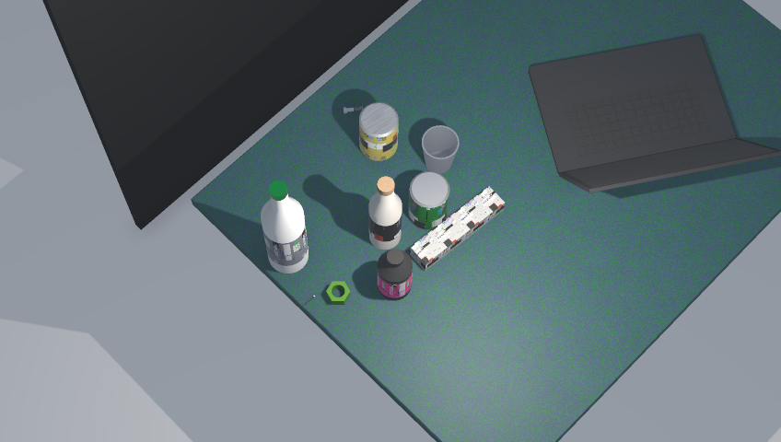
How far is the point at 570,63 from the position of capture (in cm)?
271.4

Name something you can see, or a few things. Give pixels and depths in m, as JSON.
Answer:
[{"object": "bottle", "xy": [285, 230], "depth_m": 2.367}, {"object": "can", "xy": [428, 200], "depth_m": 2.487}]

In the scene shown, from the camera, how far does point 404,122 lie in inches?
105.20

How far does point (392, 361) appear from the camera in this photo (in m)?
2.481

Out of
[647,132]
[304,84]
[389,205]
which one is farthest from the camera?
[304,84]

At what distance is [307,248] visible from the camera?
251.3 centimetres

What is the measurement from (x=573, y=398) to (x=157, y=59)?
105.8cm

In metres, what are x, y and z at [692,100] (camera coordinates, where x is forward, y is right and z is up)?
(2.682, 0.592, 0.236)

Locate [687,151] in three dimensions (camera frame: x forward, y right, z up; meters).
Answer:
(2.597, 0.565, 0.132)

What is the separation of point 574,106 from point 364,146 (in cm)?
42.5

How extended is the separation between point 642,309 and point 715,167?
0.983 feet

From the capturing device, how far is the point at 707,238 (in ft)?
8.474

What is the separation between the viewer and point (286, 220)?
2352mm

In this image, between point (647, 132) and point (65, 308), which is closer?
point (647, 132)

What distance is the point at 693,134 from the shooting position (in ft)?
8.709

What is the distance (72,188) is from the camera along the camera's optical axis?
328.0 centimetres

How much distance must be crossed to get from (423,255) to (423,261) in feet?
0.036

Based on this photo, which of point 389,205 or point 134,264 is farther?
point 134,264
